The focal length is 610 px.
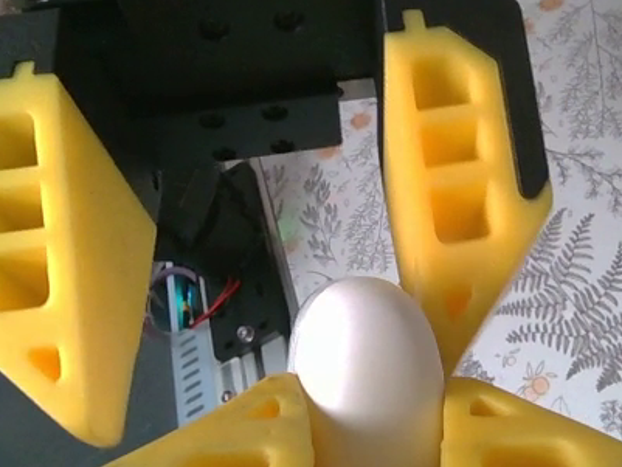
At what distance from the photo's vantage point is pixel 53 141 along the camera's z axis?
0.105 metres

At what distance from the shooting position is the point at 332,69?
137 millimetres

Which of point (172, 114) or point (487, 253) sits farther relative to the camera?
point (172, 114)

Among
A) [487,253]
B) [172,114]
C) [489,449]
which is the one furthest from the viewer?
[172,114]

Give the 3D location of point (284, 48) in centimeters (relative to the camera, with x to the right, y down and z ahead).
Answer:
(-0.6, -4.0, 13.1)

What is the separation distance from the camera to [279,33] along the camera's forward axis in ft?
0.416

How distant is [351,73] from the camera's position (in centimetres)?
13.8

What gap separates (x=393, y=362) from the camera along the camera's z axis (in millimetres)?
83

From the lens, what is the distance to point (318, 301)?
0.092 metres

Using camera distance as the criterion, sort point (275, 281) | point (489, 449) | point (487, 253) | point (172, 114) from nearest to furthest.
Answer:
point (489, 449), point (487, 253), point (172, 114), point (275, 281)

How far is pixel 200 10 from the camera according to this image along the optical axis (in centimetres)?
12.0

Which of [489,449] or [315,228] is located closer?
[489,449]

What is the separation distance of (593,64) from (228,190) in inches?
12.64

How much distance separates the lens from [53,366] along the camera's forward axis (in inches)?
4.10

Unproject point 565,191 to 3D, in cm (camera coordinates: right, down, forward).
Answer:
(18.5, -3.0, 42.4)

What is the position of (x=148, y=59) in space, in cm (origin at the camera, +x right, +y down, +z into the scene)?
(-3.4, -3.7, 13.0)

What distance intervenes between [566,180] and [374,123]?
195mm

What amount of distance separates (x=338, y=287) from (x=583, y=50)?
1.523 ft

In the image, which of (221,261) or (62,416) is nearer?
(62,416)

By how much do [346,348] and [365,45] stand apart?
2.95 inches

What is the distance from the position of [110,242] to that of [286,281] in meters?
0.414

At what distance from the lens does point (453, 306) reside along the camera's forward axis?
101 mm

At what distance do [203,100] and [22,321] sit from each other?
6.3 centimetres
